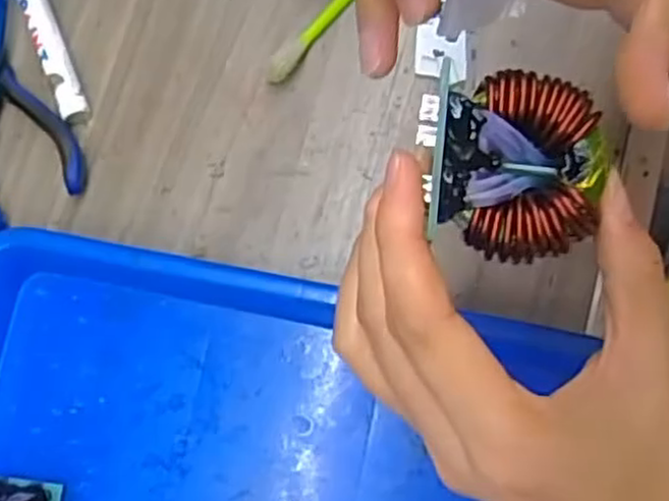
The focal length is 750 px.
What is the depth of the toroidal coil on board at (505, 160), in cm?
18.9
